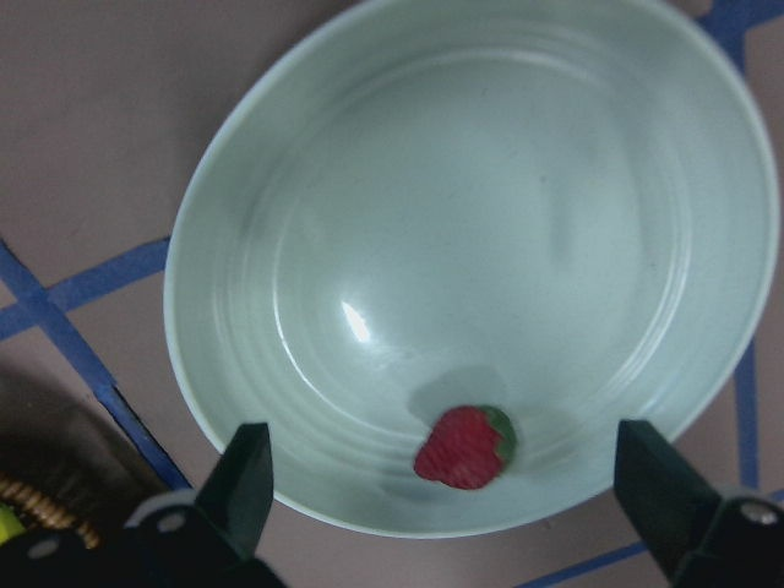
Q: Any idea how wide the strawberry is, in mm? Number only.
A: 32
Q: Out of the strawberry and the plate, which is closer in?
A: plate
